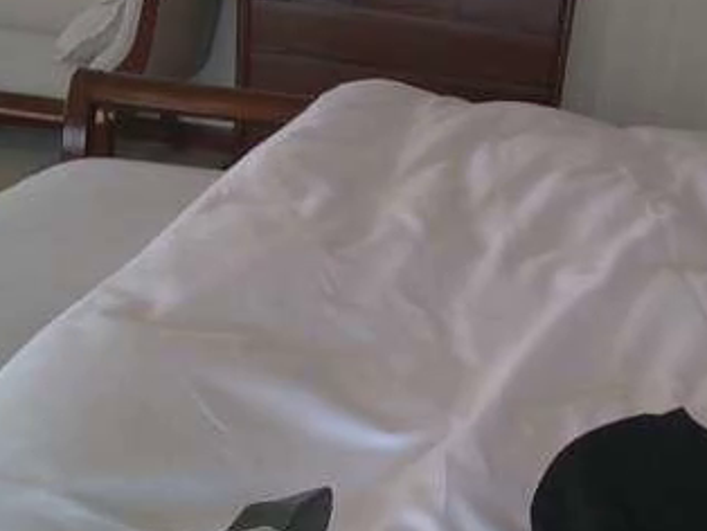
**Question:** i need the depth for the point at column 491, row 520
Report lengths in m.
**Answer:** Approx. 0.44 m.

**Question:** I want to know how far the point at column 102, row 190 is from the camera. Report lengths in m.
**Answer:** Approx. 1.55 m.

**Question:** Tell which is farther away: the point at column 539, row 129 or the point at column 282, row 210.
**Answer:** The point at column 539, row 129.

**Question:** Depth estimate for the point at column 494, row 133, please. Report lengths in m.
**Answer:** Approx. 1.35 m.

**Question:** How far is the point at column 282, row 210 to the point at column 539, row 129? Report lengths in m.
**Answer:** Approx. 0.71 m.

**Question:** Any idea how far the point at column 491, row 520 is from the point at column 451, row 390? Report lengths in m.
**Answer:** Approx. 0.16 m.

**Question:** Of the point at column 703, row 100 and the point at column 451, row 390, is the latter farther from the camera?
**Answer:** No.

